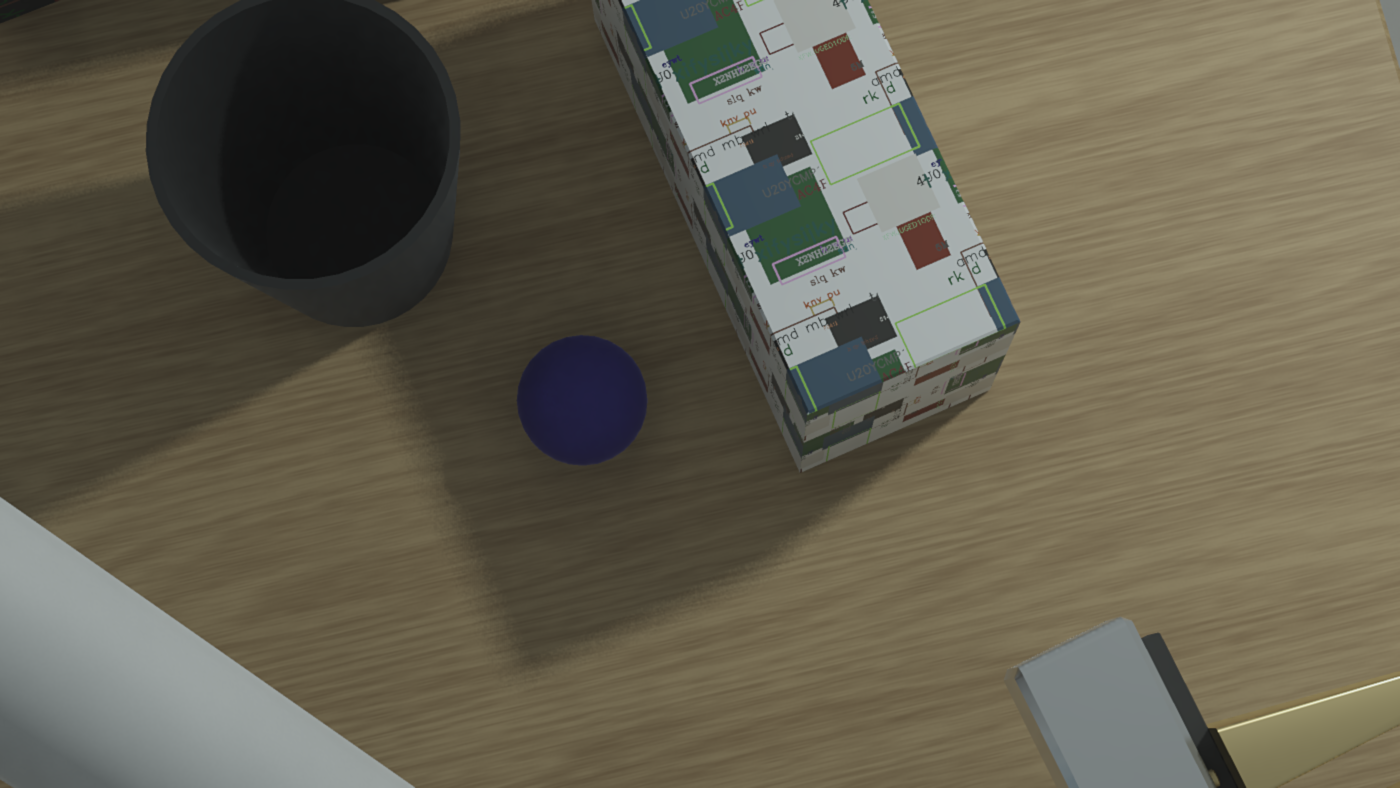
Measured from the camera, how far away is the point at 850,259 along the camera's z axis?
0.771 metres

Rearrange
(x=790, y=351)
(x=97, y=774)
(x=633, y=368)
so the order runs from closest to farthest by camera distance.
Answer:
(x=97, y=774), (x=790, y=351), (x=633, y=368)

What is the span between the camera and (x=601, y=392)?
827mm

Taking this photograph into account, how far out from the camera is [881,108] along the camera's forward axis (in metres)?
0.780

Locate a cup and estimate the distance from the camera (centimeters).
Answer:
(311, 155), 87.8 centimeters

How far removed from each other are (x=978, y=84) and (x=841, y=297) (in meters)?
0.144

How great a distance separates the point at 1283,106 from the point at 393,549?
314 mm

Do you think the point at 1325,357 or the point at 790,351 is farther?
the point at 1325,357

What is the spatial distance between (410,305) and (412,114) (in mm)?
64

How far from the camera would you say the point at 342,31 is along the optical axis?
0.800 m

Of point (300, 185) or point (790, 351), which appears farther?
point (300, 185)

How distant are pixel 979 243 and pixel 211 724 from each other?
0.901 ft

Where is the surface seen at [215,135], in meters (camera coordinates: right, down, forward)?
(-0.143, -0.076, 0.817)

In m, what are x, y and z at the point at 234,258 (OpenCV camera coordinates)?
(-0.136, -0.039, 0.807)

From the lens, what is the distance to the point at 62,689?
22.82 inches

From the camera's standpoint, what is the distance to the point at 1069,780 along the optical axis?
0.723 metres

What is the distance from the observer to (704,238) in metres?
0.839

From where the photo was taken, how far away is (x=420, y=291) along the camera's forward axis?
2.803ft
